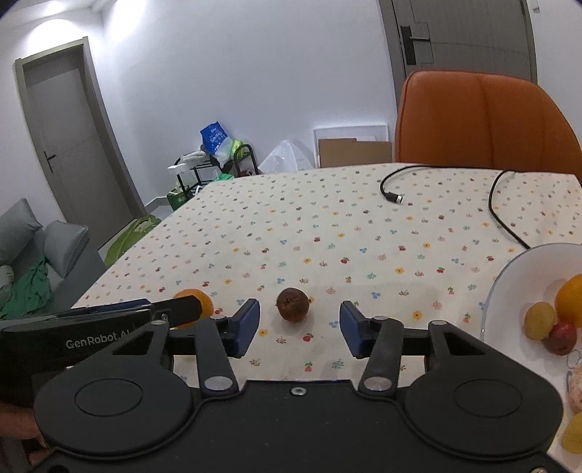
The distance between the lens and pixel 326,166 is 1.6 m.
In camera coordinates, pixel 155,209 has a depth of 2.6 m.
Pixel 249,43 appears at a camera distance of 1.4 m.
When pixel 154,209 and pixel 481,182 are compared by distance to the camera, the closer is pixel 481,182.
